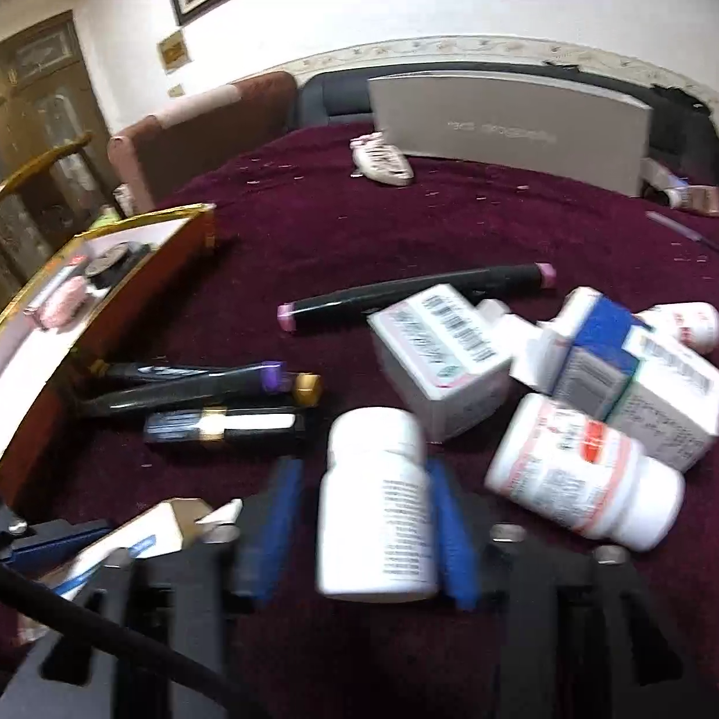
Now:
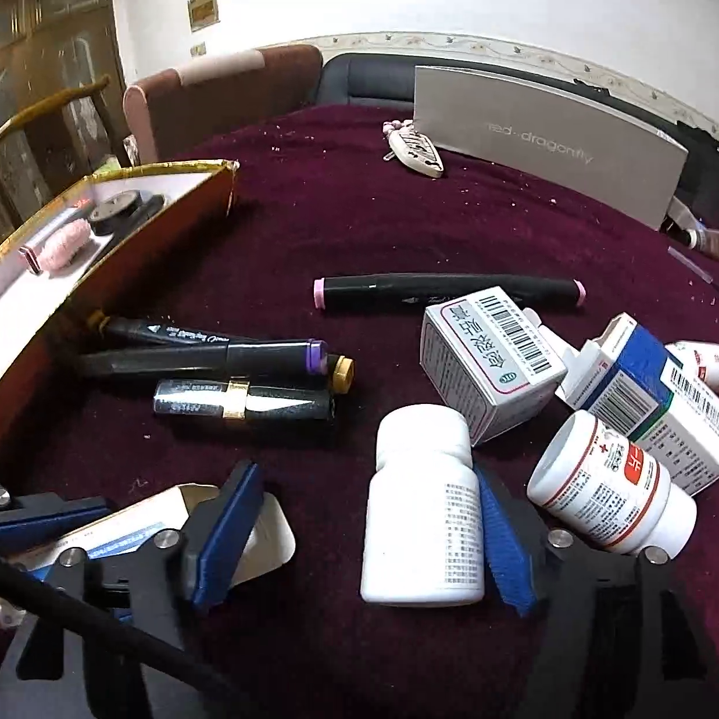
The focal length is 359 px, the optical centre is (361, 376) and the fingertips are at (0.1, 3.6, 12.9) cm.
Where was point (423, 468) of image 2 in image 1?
[368, 468]
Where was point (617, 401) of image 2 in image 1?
[581, 379]
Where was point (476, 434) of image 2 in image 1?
[433, 430]
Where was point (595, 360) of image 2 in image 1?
[549, 340]
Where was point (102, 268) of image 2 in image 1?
[100, 318]
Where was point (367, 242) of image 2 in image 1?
[338, 259]
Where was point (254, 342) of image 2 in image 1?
[226, 370]
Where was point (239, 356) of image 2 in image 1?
[213, 385]
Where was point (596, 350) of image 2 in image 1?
[548, 330]
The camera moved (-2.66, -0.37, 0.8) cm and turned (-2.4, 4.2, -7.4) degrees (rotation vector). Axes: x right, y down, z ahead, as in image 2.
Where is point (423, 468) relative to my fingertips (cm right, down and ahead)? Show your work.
Match in image 1: (368, 468)
Lens distortion: small
With the camera's turn undone = (368, 468) rotated by (2.4, -4.2, 7.4) degrees = (331, 451)
Shift in x = 331 - 423 = -92 px
Pixels from centre = 331 - 361 = -30 px
Depth = (focal length × move right - pixels from centre × move ahead) / shift = (359 × (-2.66) - (-30) × 0.8) / (-92) = (-954.94 - (-24)) / (-92) = -930.94 / (-92) = 10.1 cm
Right of the camera = (x - centre x) × depth / focal length = (423 - 361) × 10.1 / 359 = 1.7 cm
Down from the camera = (y - centre y) × depth / focal length = (468 - 376) × 10.1 / 359 = 2.6 cm
From the fingertips = (right, down, depth) - fingertips = (1.7, 2.6, 10.1) - (0.1, 3.6, 12.9) = (1.6, -1.0, -2.8) cm
Would the fingertips close on that exact spot? maybe
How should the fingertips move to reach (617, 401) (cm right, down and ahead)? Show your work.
Match in image 1: (581, 379)
Lens distortion: too large to triangulate
Depth by eye ≈ 11.4 cm
Right of the camera ≈ 10.0 cm
Down from the camera ≈ 1.0 cm
From the fingertips = (right, down, depth) - fingertips = (10.0, 1.0, 11.4) - (0.1, 3.6, 12.9) = (9.9, -2.6, -1.5) cm
Would the fingertips close on that exact spot? no
